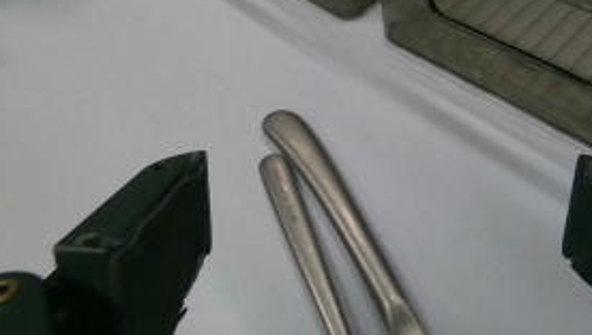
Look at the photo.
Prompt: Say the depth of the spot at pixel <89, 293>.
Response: 67 mm or so.

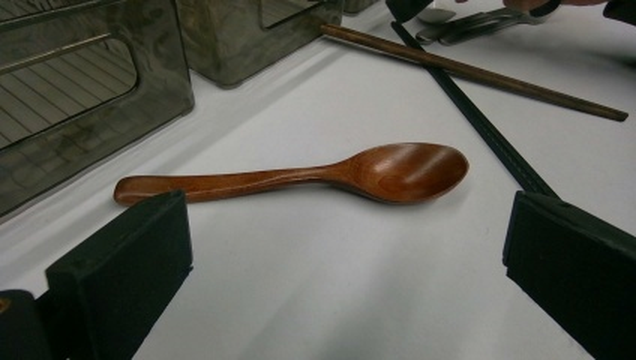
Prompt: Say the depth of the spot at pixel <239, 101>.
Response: 224 mm or so.

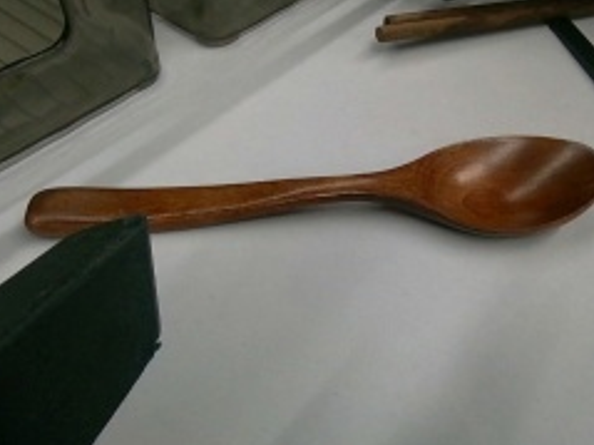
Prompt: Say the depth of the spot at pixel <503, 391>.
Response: 143 mm or so.

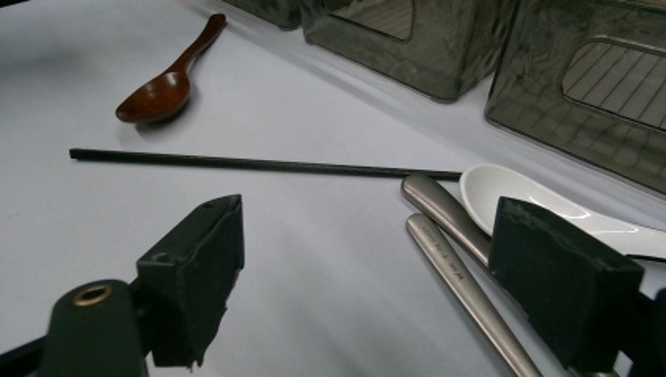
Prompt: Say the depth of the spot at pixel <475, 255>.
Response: 144 mm or so.

